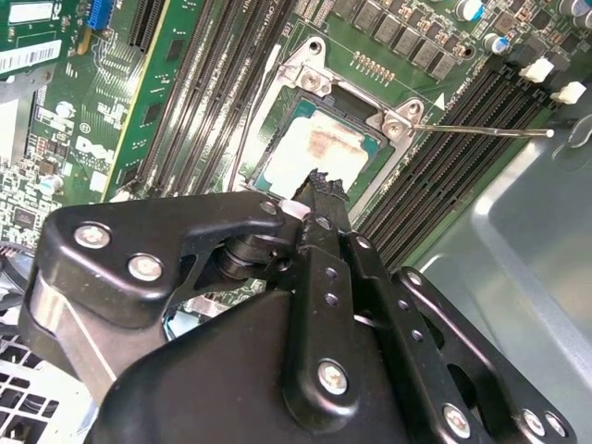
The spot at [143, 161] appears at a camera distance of 0.184 m.
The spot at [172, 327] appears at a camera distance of 0.266 m.
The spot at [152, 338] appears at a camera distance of 0.067 m.
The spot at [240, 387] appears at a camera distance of 0.060 m.
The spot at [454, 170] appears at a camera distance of 0.192 m.
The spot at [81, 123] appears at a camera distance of 0.182 m.
